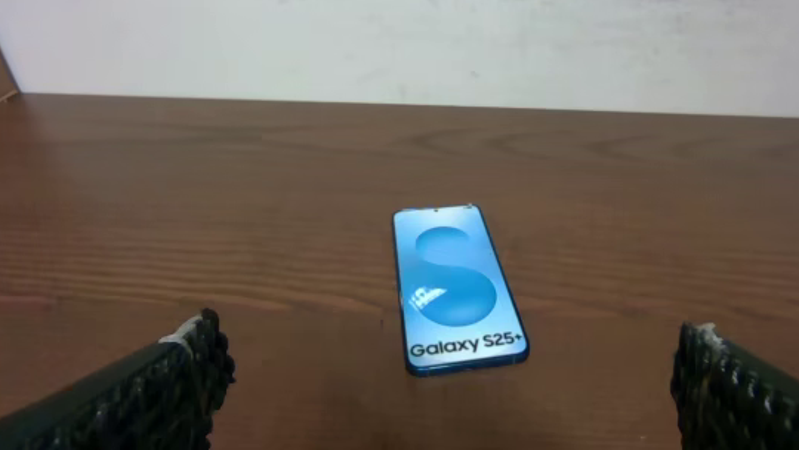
Question: What's the z-distance of the phone from the camera (centimetres)? No need to be exact. Spell it out.
Answer: thirty centimetres

